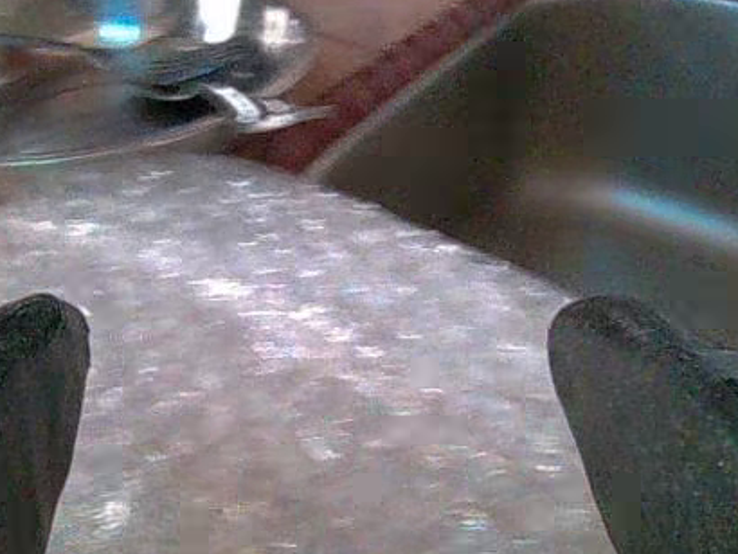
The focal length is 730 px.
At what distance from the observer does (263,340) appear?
16.0 cm

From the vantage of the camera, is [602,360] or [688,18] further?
[688,18]

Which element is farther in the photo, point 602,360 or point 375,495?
point 375,495

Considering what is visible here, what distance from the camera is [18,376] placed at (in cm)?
7.4

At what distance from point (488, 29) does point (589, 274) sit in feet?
0.549

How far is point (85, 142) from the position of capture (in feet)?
0.883

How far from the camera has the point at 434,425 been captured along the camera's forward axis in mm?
142

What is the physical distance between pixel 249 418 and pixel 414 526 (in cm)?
4.0

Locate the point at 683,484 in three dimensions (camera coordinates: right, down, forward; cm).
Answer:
(3.1, 2.1, 7.4)

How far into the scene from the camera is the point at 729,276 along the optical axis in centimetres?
45.9

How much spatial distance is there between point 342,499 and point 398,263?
67 mm

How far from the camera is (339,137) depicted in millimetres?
298

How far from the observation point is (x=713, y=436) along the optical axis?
7.0 cm

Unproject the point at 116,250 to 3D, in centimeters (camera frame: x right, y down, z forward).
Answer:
(-6.7, -0.7, 18.5)

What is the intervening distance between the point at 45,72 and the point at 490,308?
0.742 ft

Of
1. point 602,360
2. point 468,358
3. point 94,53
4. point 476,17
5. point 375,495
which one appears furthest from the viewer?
point 476,17

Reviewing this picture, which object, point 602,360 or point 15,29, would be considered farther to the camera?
point 15,29

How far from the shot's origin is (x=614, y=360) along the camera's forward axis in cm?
8.7

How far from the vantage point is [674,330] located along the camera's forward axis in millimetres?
84

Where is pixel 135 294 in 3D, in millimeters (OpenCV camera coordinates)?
(-57, 4, 172)

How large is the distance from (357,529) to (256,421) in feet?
0.101

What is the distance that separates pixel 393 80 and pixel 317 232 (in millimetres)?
160

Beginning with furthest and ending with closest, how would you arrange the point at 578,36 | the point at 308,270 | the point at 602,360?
the point at 578,36
the point at 308,270
the point at 602,360
